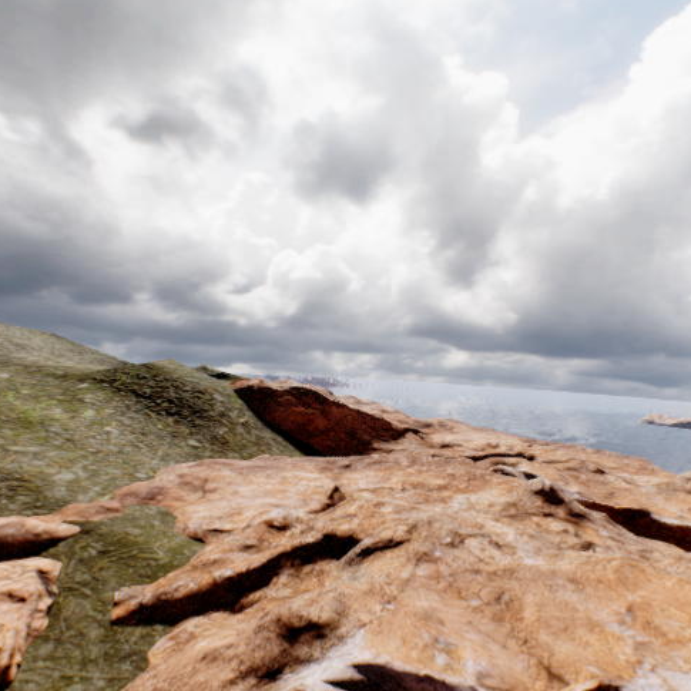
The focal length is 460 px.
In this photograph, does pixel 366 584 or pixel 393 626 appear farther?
pixel 366 584

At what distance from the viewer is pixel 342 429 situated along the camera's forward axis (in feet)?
199

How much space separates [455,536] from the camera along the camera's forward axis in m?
27.1

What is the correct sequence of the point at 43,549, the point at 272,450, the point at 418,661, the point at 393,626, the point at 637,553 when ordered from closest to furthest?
the point at 418,661 < the point at 393,626 < the point at 43,549 < the point at 637,553 < the point at 272,450

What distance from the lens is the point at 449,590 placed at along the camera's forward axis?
881 inches

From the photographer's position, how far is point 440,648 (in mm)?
16473

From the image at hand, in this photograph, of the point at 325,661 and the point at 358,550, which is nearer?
the point at 325,661

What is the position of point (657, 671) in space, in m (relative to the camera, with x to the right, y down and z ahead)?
(12.49, 13.11, 16.81)

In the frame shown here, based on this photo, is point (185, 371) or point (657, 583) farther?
point (185, 371)

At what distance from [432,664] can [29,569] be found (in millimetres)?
19464

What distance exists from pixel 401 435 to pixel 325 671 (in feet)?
176

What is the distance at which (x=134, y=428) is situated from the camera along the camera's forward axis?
44202mm

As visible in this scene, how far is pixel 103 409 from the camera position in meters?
46.2

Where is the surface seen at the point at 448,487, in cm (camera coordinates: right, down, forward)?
(985, 1387, 4237)

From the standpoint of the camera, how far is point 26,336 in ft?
246

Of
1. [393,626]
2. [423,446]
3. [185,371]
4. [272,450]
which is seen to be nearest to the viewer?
[393,626]

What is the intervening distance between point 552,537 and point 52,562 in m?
30.2

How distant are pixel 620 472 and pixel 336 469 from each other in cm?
5078

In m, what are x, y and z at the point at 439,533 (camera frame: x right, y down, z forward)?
(5.75, 11.60, 26.74)

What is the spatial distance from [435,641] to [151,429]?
36.4 metres

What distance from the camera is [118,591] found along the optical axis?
22.1 m

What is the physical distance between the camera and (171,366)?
61.2 meters

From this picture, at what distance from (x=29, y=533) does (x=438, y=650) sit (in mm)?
21182
